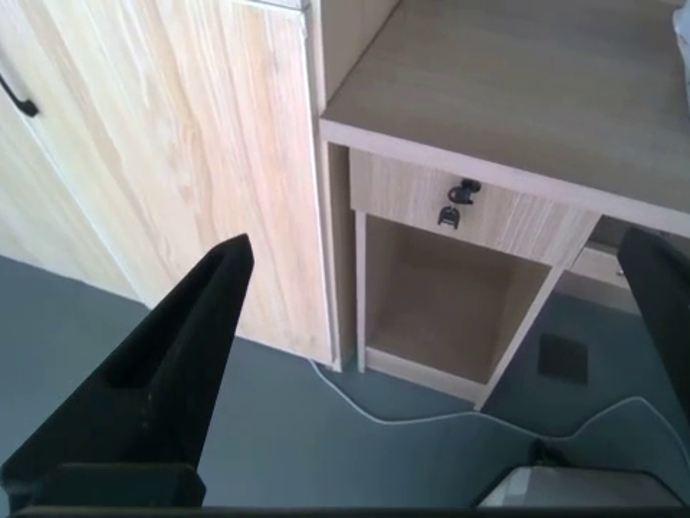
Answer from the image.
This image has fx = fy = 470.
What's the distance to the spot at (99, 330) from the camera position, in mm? I'd say 1200 mm.
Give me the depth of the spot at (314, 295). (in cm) 81.2 cm, roughly.
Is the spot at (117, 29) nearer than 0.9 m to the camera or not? Yep.
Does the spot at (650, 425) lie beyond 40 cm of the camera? Yep.
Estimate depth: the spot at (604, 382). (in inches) That's 41.2 in.
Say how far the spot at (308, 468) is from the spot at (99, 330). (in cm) Roughly 62.0 cm.
